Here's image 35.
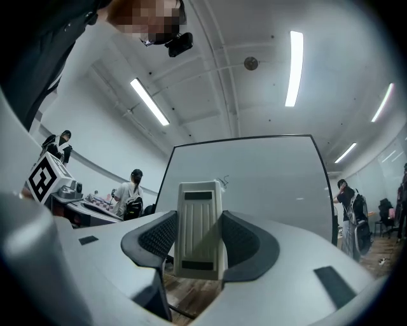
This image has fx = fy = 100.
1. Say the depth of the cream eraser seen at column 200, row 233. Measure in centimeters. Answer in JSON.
{"result_cm": 8.3}
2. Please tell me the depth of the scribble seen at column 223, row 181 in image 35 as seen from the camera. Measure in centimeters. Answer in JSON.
{"result_cm": 61.2}
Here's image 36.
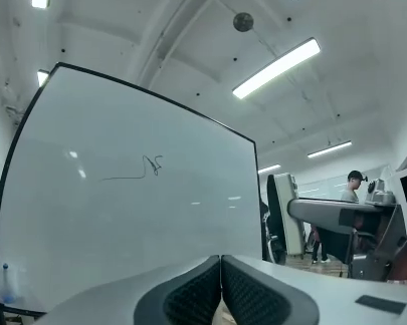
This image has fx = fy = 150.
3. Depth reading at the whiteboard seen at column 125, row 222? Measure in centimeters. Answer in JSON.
{"result_cm": 47.6}
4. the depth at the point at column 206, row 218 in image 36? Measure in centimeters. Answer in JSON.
{"result_cm": 66.9}
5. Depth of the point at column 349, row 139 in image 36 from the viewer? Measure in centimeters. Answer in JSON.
{"result_cm": 365.8}
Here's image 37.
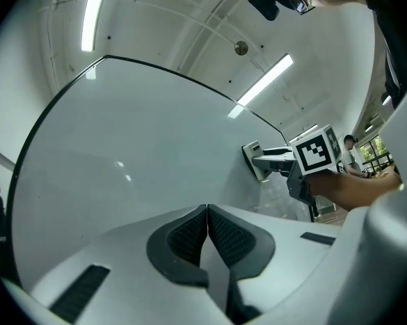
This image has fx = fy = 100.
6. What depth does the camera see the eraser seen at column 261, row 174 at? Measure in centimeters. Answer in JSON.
{"result_cm": 28.0}
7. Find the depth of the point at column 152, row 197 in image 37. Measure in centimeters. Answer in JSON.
{"result_cm": 15.8}
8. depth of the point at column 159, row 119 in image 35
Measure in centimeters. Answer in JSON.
{"result_cm": 201.1}
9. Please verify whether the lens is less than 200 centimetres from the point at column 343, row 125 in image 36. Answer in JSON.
{"result": false}
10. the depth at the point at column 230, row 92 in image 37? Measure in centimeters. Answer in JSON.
{"result_cm": 231.0}
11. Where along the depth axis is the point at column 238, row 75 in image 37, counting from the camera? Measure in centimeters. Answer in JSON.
{"result_cm": 188.7}
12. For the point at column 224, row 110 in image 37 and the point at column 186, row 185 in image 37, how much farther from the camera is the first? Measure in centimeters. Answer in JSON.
{"result_cm": 19.9}
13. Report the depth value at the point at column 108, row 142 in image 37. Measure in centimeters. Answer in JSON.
{"result_cm": 14.9}
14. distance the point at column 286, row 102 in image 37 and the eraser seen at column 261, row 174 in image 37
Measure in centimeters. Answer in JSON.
{"result_cm": 393.8}
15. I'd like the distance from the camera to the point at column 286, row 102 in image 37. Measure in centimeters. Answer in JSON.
{"result_cm": 257.2}
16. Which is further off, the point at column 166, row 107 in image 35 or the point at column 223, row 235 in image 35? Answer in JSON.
{"result": "point at column 166, row 107 in image 35"}
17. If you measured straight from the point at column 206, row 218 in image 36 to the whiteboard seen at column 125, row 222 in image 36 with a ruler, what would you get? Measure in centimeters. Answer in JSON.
{"result_cm": 35.3}
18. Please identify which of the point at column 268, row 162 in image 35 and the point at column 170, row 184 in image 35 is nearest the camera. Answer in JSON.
{"result": "point at column 268, row 162 in image 35"}
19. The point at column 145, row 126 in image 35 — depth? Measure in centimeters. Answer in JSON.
{"result_cm": 267.9}
